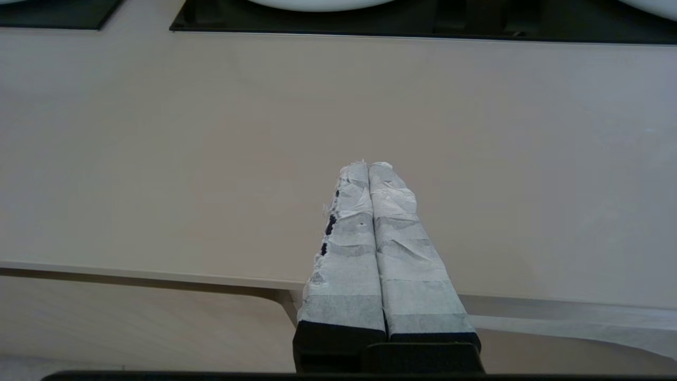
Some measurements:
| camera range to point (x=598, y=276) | 24 cm. |
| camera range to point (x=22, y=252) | 27 cm. |
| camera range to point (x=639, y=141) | 30 cm. |
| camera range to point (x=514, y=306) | 23 cm. |
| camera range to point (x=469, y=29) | 39 cm. |
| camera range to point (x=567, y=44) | 38 cm. |
